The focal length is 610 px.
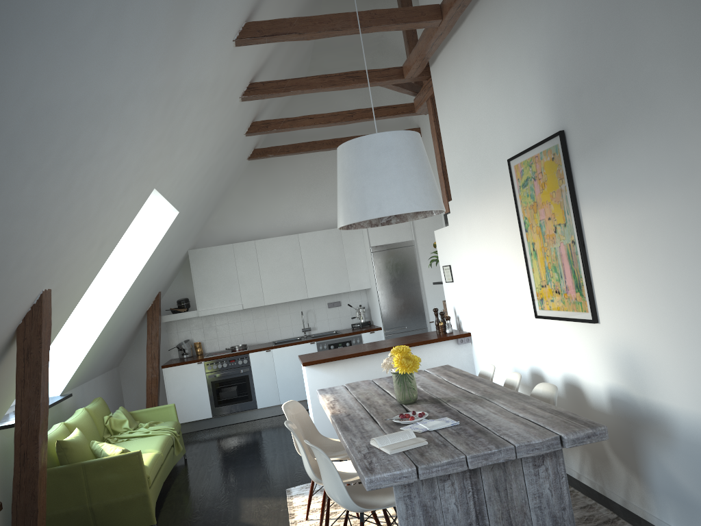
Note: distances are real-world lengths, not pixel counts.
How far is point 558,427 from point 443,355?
124 inches

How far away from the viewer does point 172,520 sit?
4.70 meters

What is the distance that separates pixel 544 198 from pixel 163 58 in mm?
2511

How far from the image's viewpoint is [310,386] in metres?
5.79

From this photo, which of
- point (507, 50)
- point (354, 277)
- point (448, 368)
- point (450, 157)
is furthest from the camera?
point (354, 277)

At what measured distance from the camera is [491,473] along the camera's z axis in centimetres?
286

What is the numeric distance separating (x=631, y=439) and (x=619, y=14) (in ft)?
7.60

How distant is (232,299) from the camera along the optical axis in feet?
27.0

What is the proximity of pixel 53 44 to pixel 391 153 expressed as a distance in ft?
6.21

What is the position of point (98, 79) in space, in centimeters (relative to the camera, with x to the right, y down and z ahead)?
(-117, -85, 282)

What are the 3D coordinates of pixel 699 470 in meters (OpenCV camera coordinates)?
(1.70, 1.01, 2.95)

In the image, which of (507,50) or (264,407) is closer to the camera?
(507,50)

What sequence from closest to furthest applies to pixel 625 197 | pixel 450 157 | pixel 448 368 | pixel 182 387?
1. pixel 625 197
2. pixel 448 368
3. pixel 450 157
4. pixel 182 387

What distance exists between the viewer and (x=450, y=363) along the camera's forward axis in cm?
599

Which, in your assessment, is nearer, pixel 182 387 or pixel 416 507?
pixel 416 507

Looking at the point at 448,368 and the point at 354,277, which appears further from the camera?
the point at 354,277

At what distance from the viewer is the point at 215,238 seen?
870 cm

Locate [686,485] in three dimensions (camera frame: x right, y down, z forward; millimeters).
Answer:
(1698, 1121, 3064)

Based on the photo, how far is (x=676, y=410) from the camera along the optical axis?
3.06 m

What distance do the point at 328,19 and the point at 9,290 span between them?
2.90 metres

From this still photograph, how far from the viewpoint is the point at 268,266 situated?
8329mm

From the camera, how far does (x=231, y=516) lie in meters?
4.58

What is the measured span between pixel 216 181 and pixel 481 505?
17.5 feet
